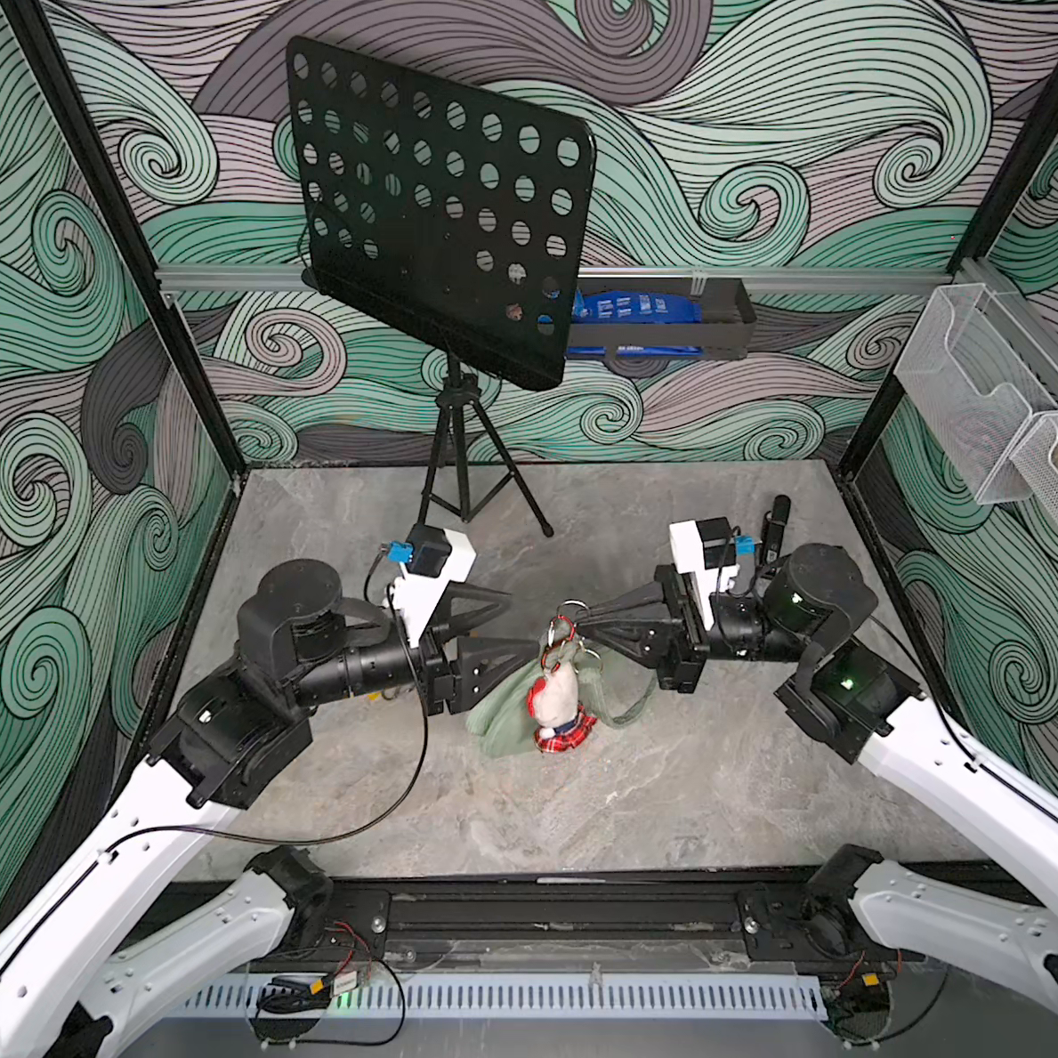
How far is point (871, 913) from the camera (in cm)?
61.0
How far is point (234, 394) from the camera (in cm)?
115.4
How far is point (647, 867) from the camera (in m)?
0.799
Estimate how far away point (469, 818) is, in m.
0.830
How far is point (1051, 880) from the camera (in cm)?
42.4
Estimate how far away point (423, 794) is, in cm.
84.6
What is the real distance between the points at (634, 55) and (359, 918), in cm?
108.0
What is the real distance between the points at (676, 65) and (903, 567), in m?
0.857
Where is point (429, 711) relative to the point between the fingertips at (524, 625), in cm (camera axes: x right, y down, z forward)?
-7.6, 5.9, -5.6
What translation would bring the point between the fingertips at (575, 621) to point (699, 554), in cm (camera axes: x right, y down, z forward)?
8.9, -6.3, -7.4
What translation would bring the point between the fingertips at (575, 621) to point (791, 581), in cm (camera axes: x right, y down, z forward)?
15.8, -4.3, -7.6
